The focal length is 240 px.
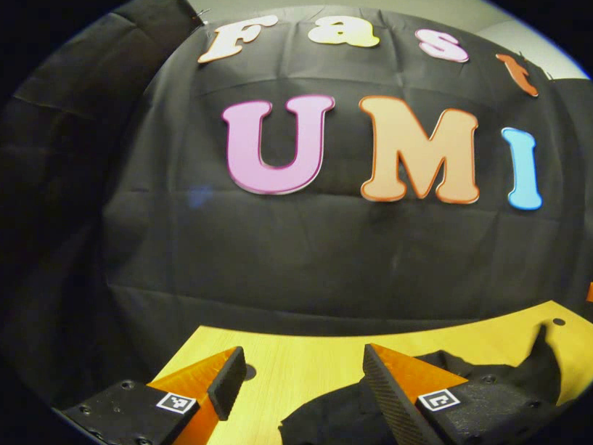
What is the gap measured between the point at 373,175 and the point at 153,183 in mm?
595

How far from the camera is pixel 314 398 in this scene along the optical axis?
237 mm

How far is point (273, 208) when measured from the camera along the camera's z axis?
1.754ft

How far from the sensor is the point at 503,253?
1.516 feet

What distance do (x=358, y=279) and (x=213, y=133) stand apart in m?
0.579

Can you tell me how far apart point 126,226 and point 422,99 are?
0.921 m

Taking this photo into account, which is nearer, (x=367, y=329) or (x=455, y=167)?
(x=455, y=167)

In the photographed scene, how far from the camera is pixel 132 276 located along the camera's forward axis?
56.2 cm

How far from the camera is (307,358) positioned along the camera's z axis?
34.4 cm

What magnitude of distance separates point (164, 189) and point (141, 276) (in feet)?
0.990

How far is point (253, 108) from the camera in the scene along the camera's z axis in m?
0.545

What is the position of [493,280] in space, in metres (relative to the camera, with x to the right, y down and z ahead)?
(0.585, 0.183, 0.473)

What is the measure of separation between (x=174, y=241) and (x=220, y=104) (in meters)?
0.462

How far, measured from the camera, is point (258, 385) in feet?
0.867

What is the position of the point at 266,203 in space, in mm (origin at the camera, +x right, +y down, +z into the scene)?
(-72, -51, 537)

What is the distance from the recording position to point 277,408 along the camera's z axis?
0.710ft

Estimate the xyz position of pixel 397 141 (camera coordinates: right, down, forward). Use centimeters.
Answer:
(23.4, -22.0, 47.7)

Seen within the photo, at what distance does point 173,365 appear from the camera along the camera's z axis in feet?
0.922

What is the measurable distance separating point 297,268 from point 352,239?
0.150m

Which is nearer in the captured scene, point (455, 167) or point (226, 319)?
point (455, 167)

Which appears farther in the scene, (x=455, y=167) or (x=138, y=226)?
(x=138, y=226)
